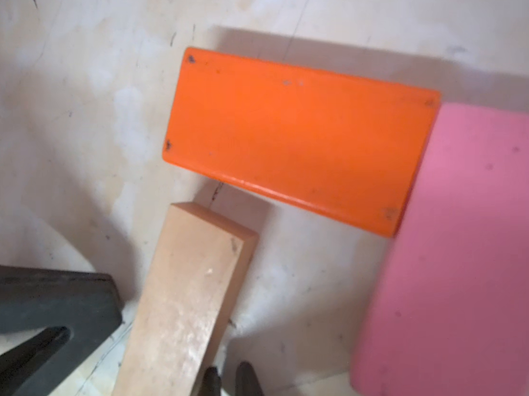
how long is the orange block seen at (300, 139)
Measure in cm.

6 cm

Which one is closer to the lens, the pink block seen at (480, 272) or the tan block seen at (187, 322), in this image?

the pink block

